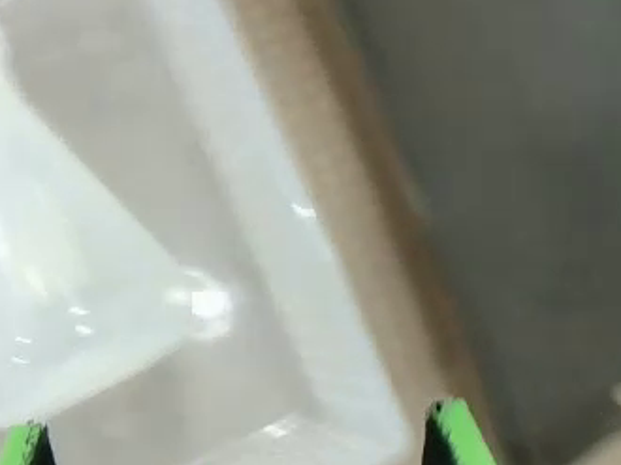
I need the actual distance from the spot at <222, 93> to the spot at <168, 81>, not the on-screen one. My estimate is 55 mm.
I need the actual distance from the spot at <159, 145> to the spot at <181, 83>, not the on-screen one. My estimate is 33 mm.
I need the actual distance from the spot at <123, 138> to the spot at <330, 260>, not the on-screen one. My estimate is 124 mm.
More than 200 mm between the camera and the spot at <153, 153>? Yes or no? Yes
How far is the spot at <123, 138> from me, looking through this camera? It's 321 mm away.
